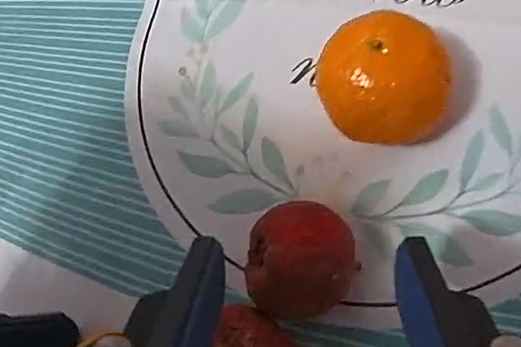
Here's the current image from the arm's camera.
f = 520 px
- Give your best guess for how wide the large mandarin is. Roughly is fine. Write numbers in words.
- four centimetres
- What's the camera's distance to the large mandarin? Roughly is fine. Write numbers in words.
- fourteen centimetres
